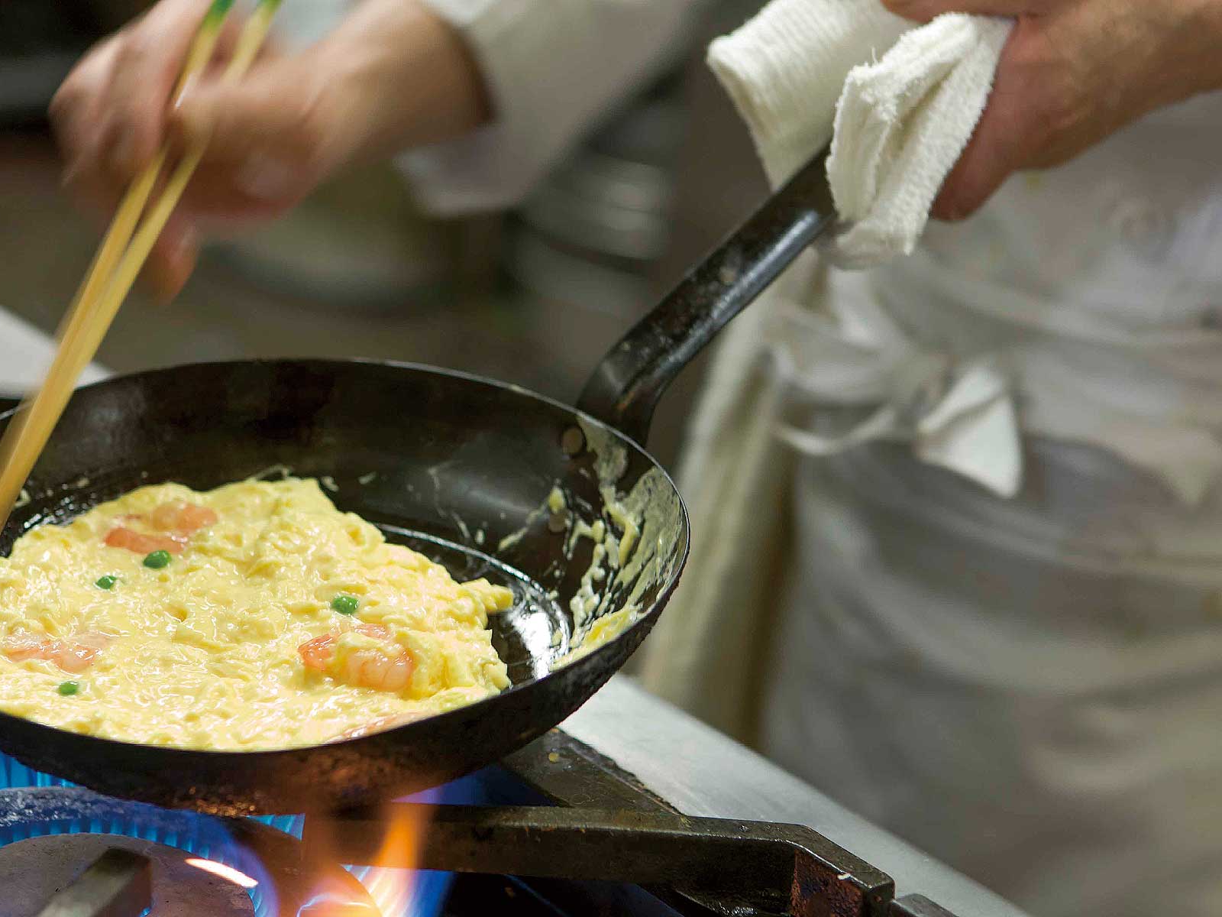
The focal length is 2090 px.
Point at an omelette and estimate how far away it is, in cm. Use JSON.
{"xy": [224, 620], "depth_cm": 68.9}
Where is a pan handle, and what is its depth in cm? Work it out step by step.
Location: (707, 301)
Opposite edges: (597, 417), (826, 148)
Apparent size = √((826 − 597)² + (417 − 148)²) = 353 px
True size ≈ 11.9 cm
Distance from the camera = focal length × true size / apparent size = 2090 × 11.9 / 353 = 70.5 cm
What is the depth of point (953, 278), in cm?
86.3
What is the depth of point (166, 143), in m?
0.733
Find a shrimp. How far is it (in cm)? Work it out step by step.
Location: (360, 660)
Opposite edges: (299, 651), (414, 666)
Apparent size = √((414 − 299)² + (666 − 651)²) = 116 px
True size ≈ 3.7 cm
Distance from the camera = focal length × true size / apparent size = 2090 × 3.7 / 116 = 66.7 cm
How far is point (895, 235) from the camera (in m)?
0.690
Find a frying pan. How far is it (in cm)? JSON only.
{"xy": [388, 477], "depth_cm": 77.8}
